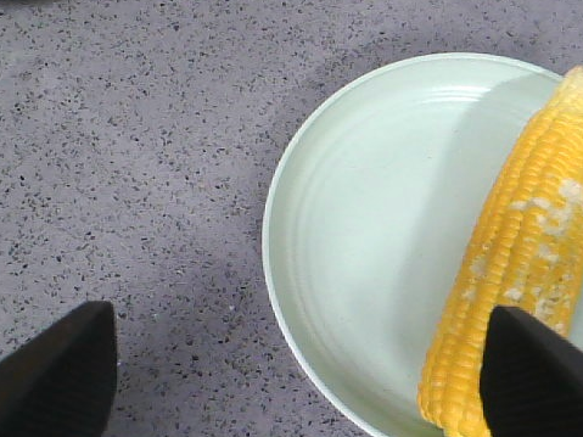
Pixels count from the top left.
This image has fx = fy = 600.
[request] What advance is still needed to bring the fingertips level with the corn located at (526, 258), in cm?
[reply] 10.2 centimeters.
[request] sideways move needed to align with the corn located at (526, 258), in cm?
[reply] Right by 8.5 centimeters.
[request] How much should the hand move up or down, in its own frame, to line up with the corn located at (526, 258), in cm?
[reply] Down by 3.3 centimeters.
